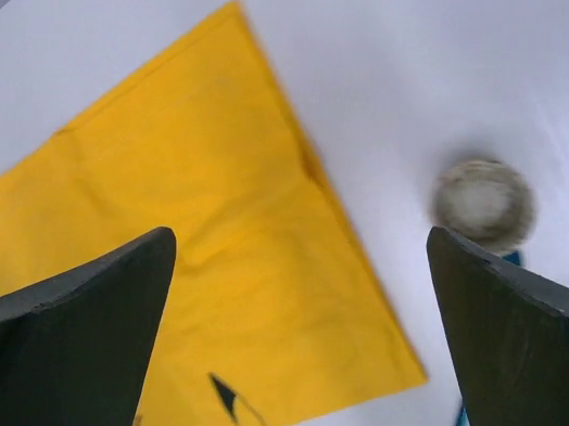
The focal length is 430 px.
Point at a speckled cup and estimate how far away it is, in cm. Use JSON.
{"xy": [507, 227], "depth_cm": 32.6}
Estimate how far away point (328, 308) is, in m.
0.385
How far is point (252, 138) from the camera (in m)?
0.389
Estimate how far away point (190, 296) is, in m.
0.435
